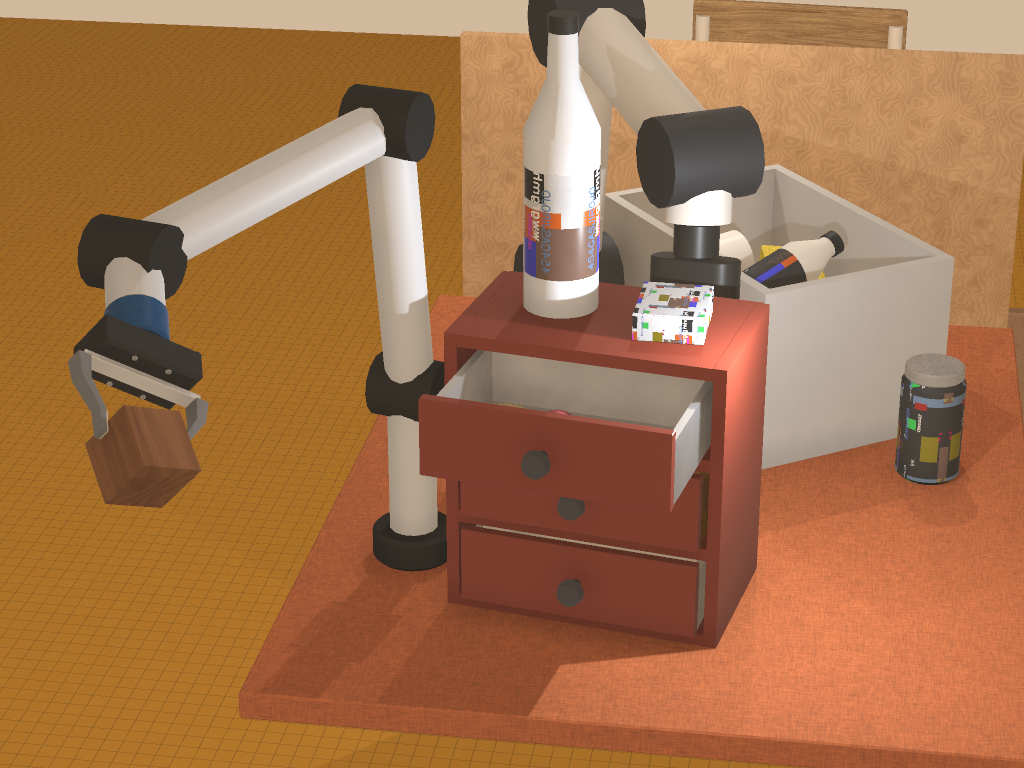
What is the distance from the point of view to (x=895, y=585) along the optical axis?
2392 mm

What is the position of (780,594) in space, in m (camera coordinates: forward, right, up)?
(2.375, 0.281, -0.220)

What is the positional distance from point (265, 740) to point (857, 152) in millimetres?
1321

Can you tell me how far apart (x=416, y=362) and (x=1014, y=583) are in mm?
673

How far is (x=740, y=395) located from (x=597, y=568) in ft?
0.742

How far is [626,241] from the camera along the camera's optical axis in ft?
9.276

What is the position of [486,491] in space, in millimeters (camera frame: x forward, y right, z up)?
(2277, -26, -108)

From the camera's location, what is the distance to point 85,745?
3609 millimetres

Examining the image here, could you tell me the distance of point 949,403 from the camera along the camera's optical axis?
2559 millimetres

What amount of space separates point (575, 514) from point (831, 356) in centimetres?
53.4

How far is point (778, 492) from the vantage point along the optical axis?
2589 mm

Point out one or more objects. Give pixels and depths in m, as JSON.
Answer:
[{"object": "jar", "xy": [930, 419], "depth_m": 2.566}, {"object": "box", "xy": [672, 313], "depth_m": 2.205}]

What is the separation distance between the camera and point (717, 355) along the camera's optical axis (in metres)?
2.184

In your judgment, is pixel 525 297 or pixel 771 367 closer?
pixel 525 297

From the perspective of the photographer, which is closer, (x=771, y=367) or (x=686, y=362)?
(x=686, y=362)

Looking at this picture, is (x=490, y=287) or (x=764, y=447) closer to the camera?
(x=490, y=287)

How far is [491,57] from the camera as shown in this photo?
3.243 meters

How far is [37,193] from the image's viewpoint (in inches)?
236.45
